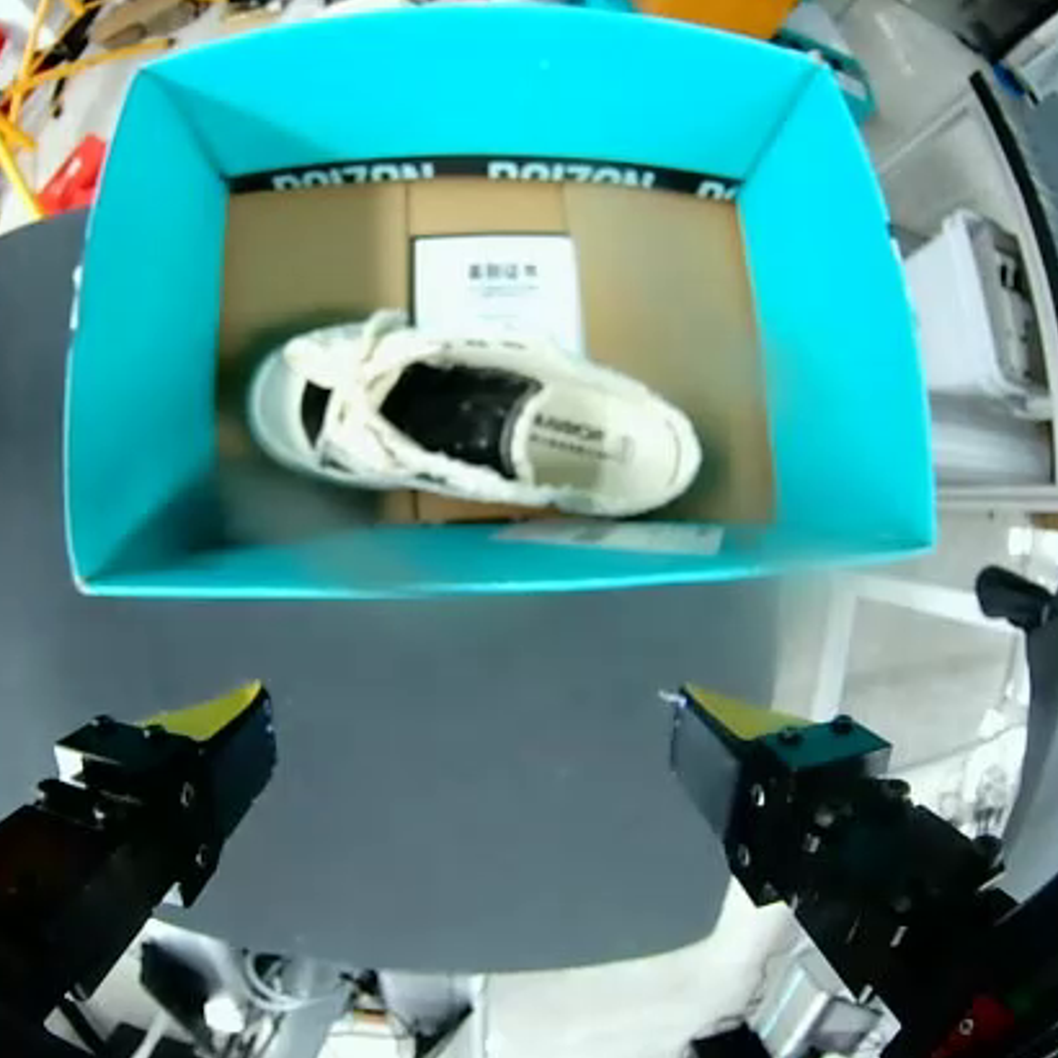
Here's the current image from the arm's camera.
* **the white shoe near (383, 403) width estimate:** 0.08 m.
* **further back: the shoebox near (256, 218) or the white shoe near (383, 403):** The shoebox.
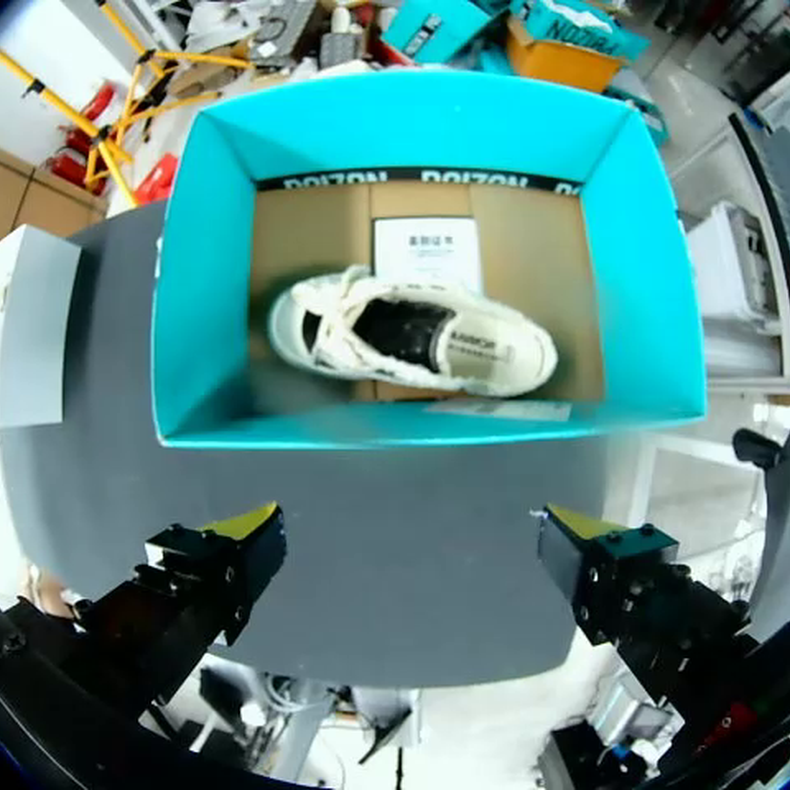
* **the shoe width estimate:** 0.08 m.
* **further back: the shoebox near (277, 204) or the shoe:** The shoebox.
